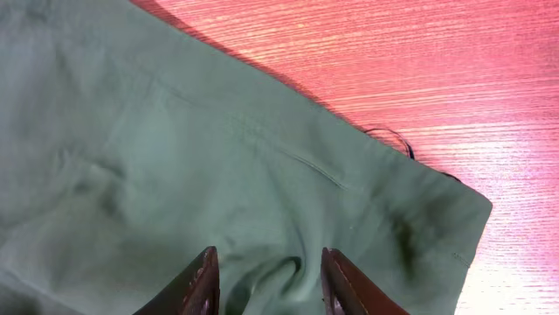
Input: Estimate the left/right move needed to align the gripper with the fabric at (171, 157).
A: right: 3 inches
B: left: 3 inches
Output: B: left: 3 inches
Input: Estimate how much forward motion is left before the fingertips draw even with the fabric at (171, 157).
A: 5 inches
B: 3 inches
Output: A: 5 inches
